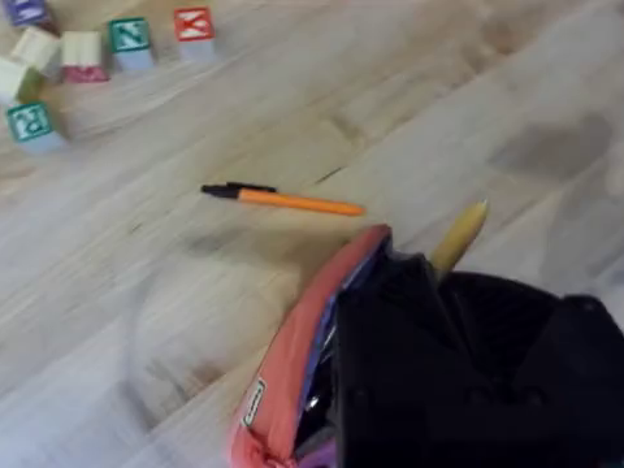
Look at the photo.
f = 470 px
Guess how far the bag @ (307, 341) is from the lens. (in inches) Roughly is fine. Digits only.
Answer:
12
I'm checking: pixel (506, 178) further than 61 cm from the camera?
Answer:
No.
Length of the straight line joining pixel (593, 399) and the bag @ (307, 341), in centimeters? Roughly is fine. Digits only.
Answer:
21
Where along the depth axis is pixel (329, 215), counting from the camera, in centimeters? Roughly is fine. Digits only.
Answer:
43
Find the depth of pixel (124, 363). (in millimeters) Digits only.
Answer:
395
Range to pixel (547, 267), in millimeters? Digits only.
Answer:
446
